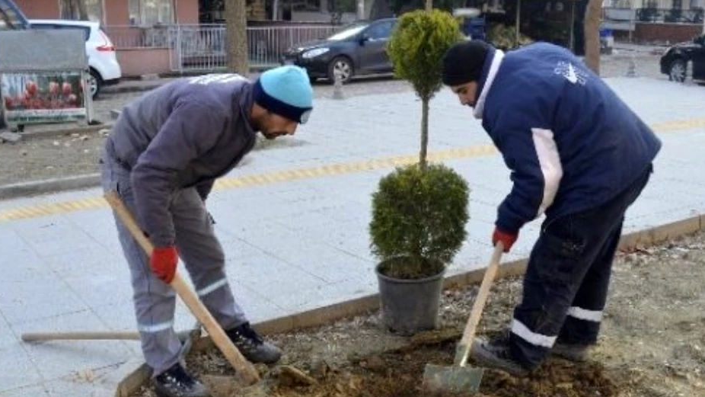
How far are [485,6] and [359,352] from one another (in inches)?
906

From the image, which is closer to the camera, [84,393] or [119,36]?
[84,393]

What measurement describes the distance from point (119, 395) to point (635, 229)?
4.12 metres

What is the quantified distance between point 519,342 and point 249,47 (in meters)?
20.6

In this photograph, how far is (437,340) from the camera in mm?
4479

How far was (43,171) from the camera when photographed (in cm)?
901

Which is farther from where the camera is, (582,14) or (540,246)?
(582,14)

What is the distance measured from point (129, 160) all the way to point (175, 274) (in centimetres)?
53

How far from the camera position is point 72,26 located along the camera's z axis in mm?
15855

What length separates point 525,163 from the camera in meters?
3.69

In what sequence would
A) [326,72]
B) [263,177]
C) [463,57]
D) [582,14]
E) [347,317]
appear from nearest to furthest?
1. [463,57]
2. [347,317]
3. [263,177]
4. [326,72]
5. [582,14]

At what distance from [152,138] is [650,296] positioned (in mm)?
3204

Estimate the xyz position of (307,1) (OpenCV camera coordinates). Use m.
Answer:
(-1.59, -6.93, 30.77)

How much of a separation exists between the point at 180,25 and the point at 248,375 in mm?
18513

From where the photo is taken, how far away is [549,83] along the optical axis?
12.1 feet

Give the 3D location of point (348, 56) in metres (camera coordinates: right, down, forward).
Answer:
(-0.08, -3.01, 18.46)

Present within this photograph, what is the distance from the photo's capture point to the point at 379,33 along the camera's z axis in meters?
18.9

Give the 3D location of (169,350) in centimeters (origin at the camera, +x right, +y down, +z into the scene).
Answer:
(-81, 68, 386)

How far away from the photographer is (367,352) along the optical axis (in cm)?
443

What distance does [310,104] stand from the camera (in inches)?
139

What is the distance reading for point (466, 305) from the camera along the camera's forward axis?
16.7ft

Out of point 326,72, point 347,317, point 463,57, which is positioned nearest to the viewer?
point 463,57
